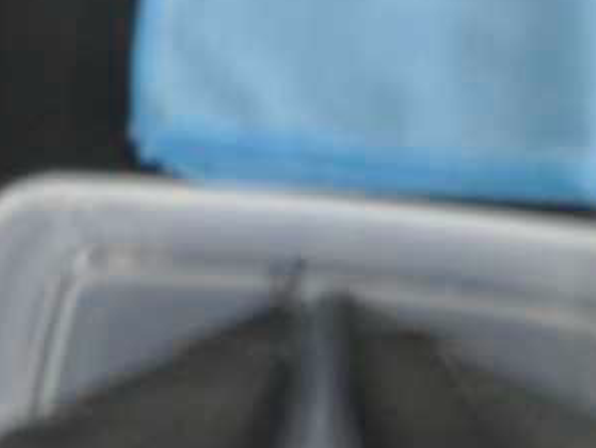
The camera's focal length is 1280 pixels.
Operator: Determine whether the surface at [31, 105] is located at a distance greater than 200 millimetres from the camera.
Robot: Yes
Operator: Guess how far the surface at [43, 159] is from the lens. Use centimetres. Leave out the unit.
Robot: 37.6
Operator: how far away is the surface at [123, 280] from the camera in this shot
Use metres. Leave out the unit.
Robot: 0.370
